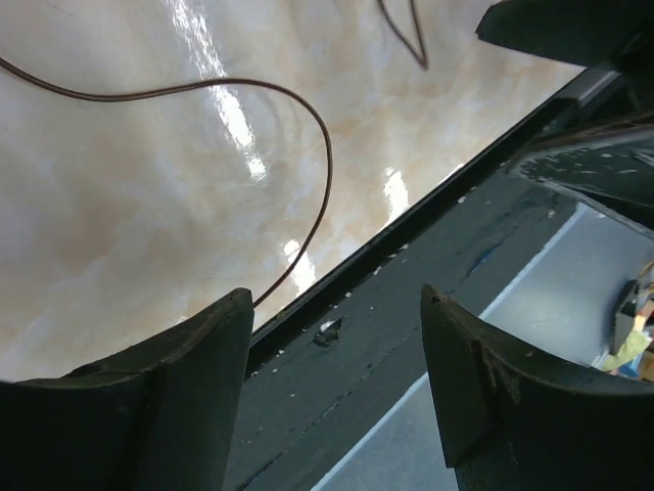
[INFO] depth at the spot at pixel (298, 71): 15.5 centimetres.
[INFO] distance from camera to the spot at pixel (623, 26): 16.6 centimetres.
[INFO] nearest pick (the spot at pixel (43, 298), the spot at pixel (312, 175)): The spot at pixel (43, 298).
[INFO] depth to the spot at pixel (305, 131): 16.7 centimetres.
